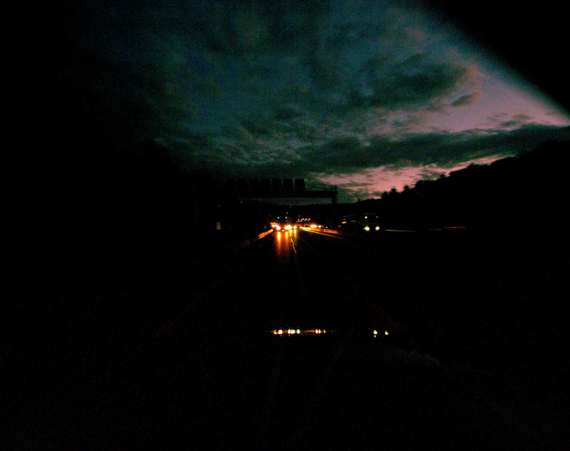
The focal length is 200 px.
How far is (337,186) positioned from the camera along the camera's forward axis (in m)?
30.8

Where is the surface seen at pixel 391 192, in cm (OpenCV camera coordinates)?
(3664, -1217, 6957)

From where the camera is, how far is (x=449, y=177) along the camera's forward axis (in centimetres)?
4912

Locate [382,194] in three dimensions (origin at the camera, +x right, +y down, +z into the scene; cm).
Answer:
(3676, -1282, 7634)

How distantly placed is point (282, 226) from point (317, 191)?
19.2 m

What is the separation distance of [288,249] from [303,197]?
1939 cm

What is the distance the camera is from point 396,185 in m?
68.9

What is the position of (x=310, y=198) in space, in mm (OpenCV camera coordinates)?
(3803, -4470, 30960)

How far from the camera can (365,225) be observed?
39163 millimetres

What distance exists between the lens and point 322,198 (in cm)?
3118

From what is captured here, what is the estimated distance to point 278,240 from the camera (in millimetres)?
21195

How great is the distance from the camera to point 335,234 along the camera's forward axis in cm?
2190

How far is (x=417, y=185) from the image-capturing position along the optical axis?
60975 mm

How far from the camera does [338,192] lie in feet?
101
